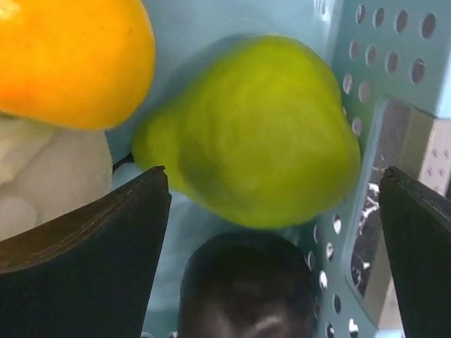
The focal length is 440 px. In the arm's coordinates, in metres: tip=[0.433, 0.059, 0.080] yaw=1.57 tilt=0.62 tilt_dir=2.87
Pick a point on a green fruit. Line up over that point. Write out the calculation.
Green fruit: at (252, 143)
Spot straight below the gripper: (273, 175)
Error right in the picture ≈ -0.008 m
Error up in the picture ≈ 0.014 m
Picture right, in the arm's axes = (cos(yaw), sin(yaw)) = (cos(1.57), sin(1.57)) = (0.001, 1.000)
Picture up, in the arm's axes = (-sin(yaw), cos(yaw)) = (-1.000, 0.001)
Move = error right × picture right + error up × picture up = -0.008 × (0.001, 1.000) + 0.014 × (-1.000, 0.001) = (-0.014, -0.008) m
Target = tip + move = (0.433, 0.059) + (-0.014, -0.008) = (0.419, 0.051) m
Length of the move = √((-0.014)² + (-0.008)²) = 0.016 m
Lined up to begin with (within 0.02 m)? 0.016 < 0.02, so yes
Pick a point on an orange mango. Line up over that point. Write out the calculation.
Orange mango: at (0, 22)
Spot straight below the gripper: (273, 175)
Error right in the picture ≈ -0.066 m
Error up in the picture ≈ 0.054 m
Picture right, in the arm's axes = (cos(yaw), sin(yaw)) = (cos(1.57), sin(1.57)) = (0.001, 1.000)
Picture up, in the arm's axes = (-sin(yaw), cos(yaw)) = (-1.000, 0.001)
Move = error right × picture right + error up × picture up = -0.066 × (0.001, 1.000) + 0.054 × (-1.000, 0.001) = (-0.054, -0.066) m
Target = tip + move = (0.433, 0.059) + (-0.054, -0.066) = (0.379, -0.007) m
Length of the move = √((-0.054)² + (-0.066)²) = 0.085 m
Lined up to begin with (within 0.02 m)? 0.085 ≥ 0.02, so no
